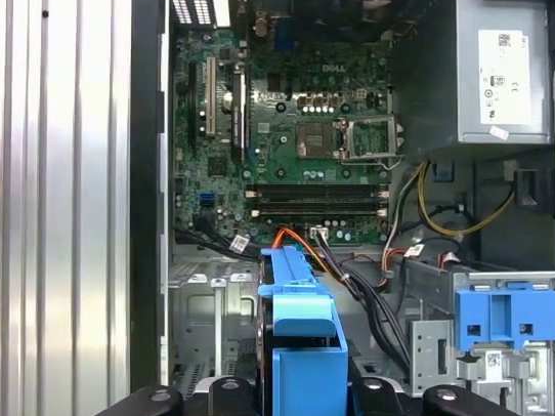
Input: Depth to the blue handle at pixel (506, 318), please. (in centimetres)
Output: 32.4 cm.
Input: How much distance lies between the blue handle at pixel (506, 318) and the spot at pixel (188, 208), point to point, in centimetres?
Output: 31.9 cm.
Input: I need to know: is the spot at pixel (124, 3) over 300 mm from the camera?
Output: Yep.
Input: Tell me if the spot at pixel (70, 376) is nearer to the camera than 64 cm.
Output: Yep.
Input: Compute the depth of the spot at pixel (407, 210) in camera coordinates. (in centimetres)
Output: 48.1 cm.
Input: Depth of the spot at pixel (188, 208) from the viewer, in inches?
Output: 17.8 in.
